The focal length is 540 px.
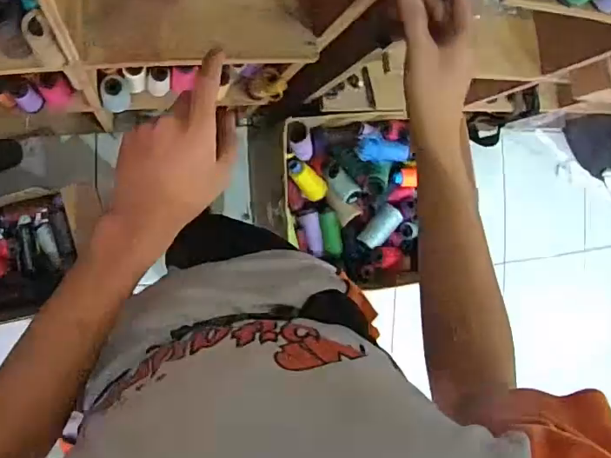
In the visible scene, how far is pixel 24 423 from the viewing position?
31.1 centimetres

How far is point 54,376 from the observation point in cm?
32.4

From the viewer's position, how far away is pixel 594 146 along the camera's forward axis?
1630mm

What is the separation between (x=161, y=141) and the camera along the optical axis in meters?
0.360

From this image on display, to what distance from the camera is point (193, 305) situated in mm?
434

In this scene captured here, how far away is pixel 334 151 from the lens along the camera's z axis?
1188 mm

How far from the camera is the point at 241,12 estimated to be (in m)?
0.658

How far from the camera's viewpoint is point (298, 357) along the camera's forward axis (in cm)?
31.0

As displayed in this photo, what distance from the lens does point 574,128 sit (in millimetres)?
1676
